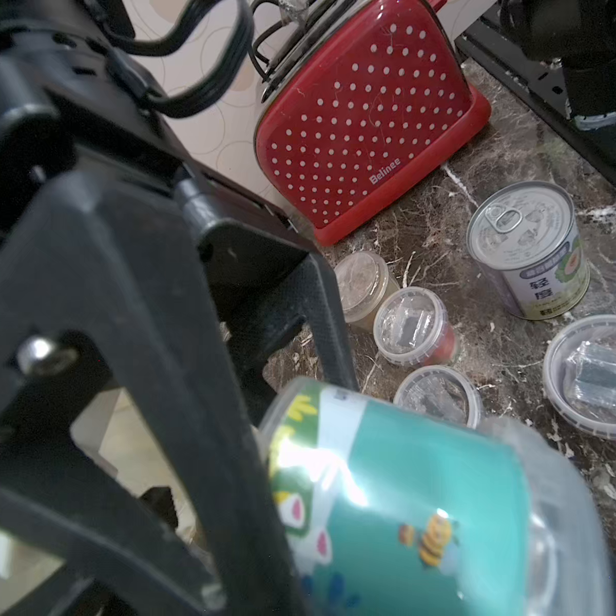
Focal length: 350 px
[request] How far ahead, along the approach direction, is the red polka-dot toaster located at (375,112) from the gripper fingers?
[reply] Approximately 38.0 centimetres
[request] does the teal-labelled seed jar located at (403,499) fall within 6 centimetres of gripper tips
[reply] Yes
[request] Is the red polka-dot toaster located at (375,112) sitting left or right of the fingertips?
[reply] Right
